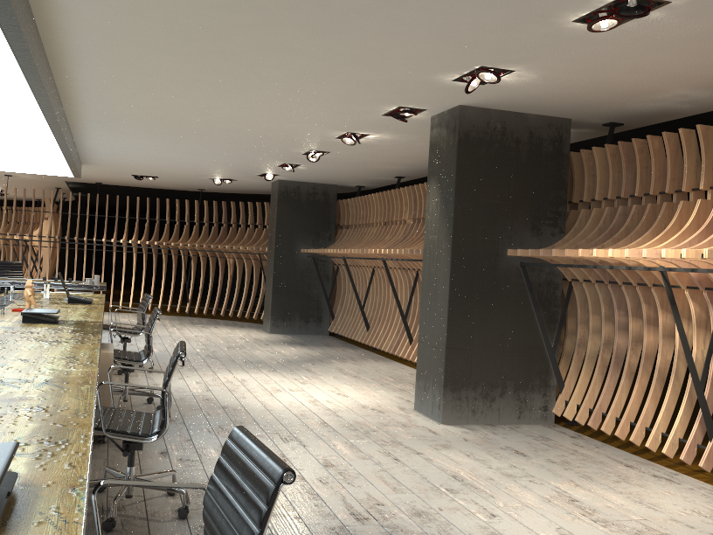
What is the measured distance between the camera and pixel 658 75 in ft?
17.8

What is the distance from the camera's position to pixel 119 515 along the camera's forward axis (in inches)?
154

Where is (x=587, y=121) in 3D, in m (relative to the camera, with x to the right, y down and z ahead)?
(2.13, -1.34, 7.19)

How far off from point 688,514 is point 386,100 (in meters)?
3.98

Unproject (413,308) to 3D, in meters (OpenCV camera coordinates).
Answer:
(0.81, 0.57, 10.96)

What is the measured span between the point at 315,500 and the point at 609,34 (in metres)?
3.19

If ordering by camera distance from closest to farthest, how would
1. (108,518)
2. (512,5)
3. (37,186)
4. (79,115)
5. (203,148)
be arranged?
(108,518), (512,5), (79,115), (203,148), (37,186)

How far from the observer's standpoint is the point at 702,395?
17.5ft

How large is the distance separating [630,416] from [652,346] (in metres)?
0.59

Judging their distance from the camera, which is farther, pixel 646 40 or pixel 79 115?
pixel 79 115

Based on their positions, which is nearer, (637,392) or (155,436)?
(155,436)

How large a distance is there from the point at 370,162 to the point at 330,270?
379cm

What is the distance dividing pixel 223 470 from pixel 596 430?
5534mm

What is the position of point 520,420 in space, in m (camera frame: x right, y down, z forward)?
(1.46, 1.37, 6.99)

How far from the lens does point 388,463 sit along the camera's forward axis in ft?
17.4

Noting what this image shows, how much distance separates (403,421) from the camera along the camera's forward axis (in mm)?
6748

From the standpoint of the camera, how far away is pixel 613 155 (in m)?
6.78

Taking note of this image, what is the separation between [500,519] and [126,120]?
6.15 metres

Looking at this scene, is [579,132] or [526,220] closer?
[526,220]

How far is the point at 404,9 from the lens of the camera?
431 centimetres

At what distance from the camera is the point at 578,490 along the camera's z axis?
4.93 metres

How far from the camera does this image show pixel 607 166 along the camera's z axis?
22.9 ft

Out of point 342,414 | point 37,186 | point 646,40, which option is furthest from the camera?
point 37,186
